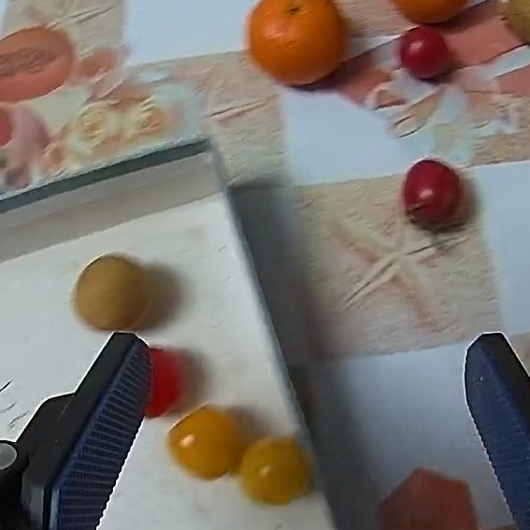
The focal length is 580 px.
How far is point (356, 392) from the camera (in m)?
0.18
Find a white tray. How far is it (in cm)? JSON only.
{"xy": [215, 295], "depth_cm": 19.0}
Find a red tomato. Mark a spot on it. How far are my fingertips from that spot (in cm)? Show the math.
Where the fingertips would meet: pixel (306, 342), depth ≈ 13.1 cm
Red tomato: pixel (431, 191), depth ≈ 18.7 cm
Forward = object depth - fingertip depth = 18.7 - 13.1 = 5.6 cm
Right of the fingertips ≈ 4.1 cm
Down from the fingertips ≈ -3.5 cm
Straight-line distance = √(forward² + right² + down²) = √(5.6² + 4.1² + (-3.5)²) = 7.8 cm
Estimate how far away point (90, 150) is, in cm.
21.7
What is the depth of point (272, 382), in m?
0.18
